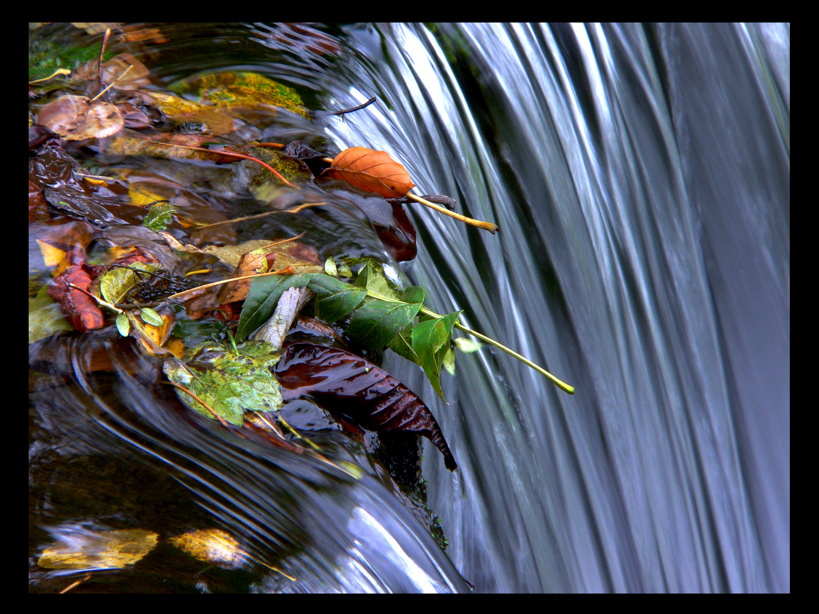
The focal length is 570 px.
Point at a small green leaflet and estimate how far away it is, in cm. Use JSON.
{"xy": [227, 379], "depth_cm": 39.6}
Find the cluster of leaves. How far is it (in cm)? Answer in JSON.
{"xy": [364, 314], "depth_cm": 43.3}
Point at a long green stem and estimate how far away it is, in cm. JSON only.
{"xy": [488, 341], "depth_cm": 45.3}
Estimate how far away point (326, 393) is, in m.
0.411
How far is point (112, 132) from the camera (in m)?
0.584
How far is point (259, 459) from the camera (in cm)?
39.5
